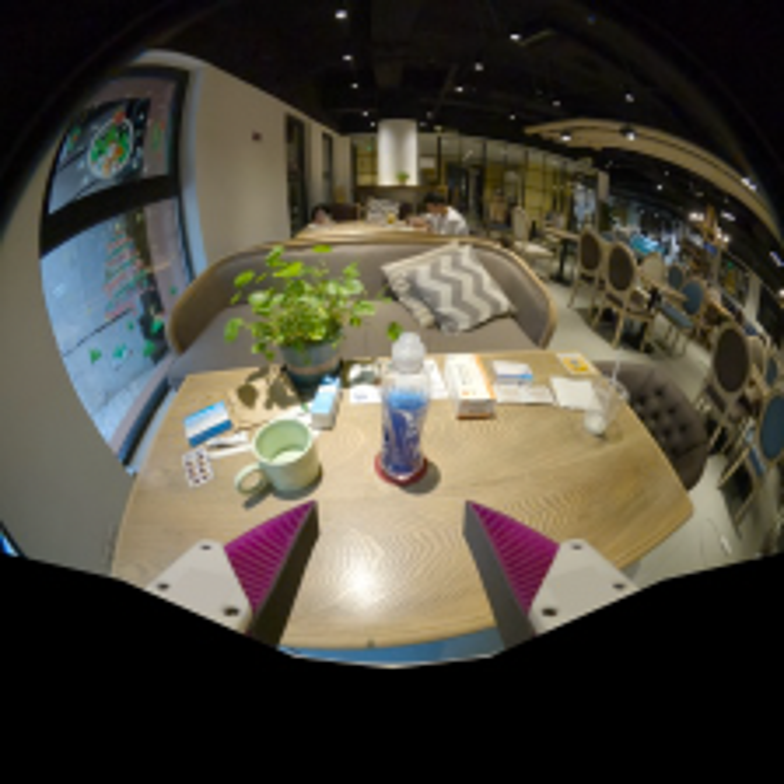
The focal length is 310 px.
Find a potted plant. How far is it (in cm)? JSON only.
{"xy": [306, 316], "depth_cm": 55.2}
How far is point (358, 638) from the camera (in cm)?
28.4
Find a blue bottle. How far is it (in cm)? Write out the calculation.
Location: (407, 386)
Opposite edges: (383, 407), (425, 407)
Size in pixels = 425 − 383 = 42 px
Actual size ≈ 5.3 cm
Depth = focal length × actual size / size in pixels = 310 × 5.3 / 42 = 39.1 cm
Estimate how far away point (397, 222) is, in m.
3.039
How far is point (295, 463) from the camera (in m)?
0.426
